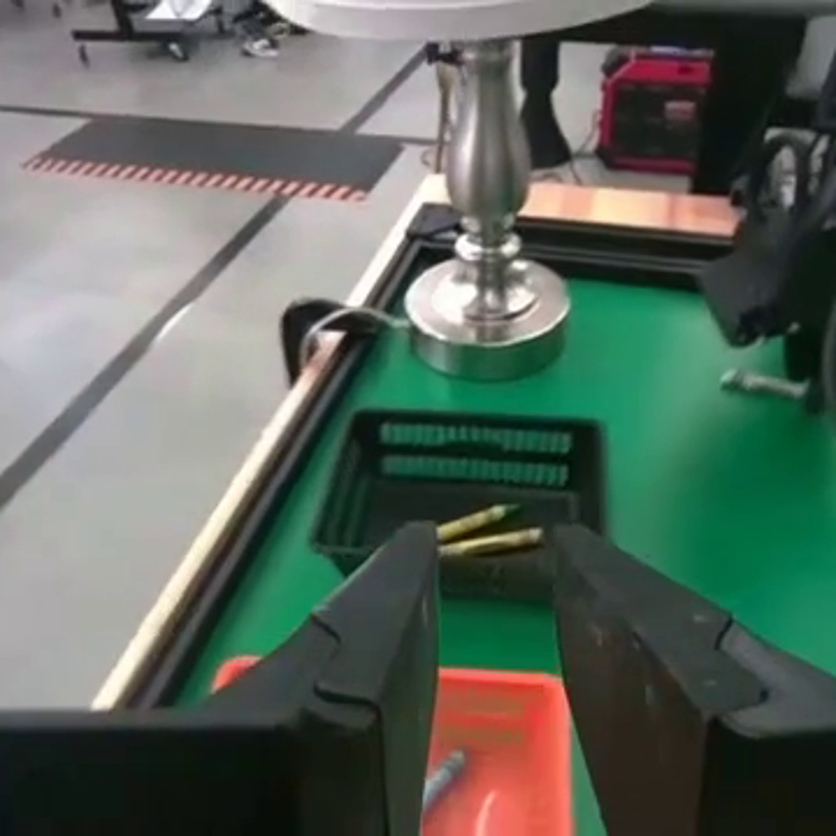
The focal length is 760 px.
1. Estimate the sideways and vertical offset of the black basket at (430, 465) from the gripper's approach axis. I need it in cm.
1.0 left / 13.2 down
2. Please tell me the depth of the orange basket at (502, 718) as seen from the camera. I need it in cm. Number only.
33.8
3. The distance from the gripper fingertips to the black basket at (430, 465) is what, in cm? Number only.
37.0
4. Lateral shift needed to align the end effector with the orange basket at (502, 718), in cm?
2.2 right
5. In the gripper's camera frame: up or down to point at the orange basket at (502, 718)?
down
